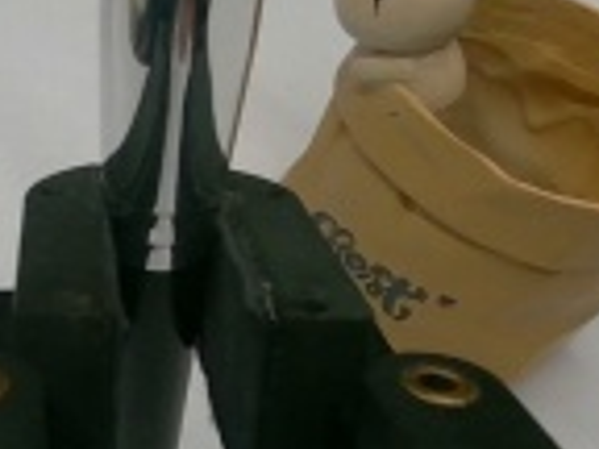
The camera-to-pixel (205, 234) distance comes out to 9.1 cm.
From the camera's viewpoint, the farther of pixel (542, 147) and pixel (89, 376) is pixel (542, 147).
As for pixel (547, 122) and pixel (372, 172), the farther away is pixel (547, 122).
